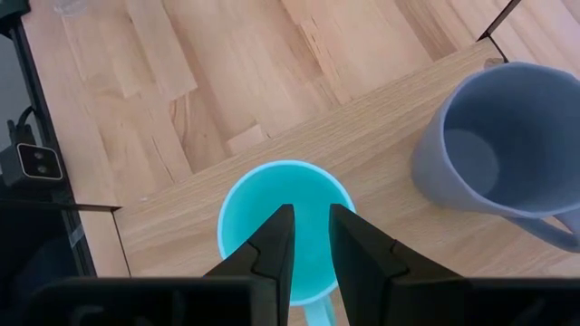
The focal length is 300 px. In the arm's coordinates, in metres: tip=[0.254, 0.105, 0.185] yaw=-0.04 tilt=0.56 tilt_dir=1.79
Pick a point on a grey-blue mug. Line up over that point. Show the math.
Grey-blue mug: at (494, 145)
Spot straight below the gripper: (331, 217)
Error right in the picture ≈ 0.135 m
Error up in the picture ≈ 0.057 m
Picture right, in the arm's axes = (cos(yaw), sin(yaw)) = (cos(-0.04), sin(-0.04)) = (0.999, -0.040)
Picture up, in the arm's axes = (-sin(yaw), cos(yaw)) = (0.040, 0.999)
Move = error right × picture right + error up × picture up = 0.135 × (0.999, -0.040) + 0.057 × (0.040, 0.999) = (0.137, 0.052) m
New position = tip + move = (0.254, 0.105) + (0.137, 0.052) = (0.391, 0.157) m
Length of the move = √(0.137² + 0.052²) = 0.147 m
Lined up before the move (within 0.02 m)? 0.147 ≥ 0.02, so no
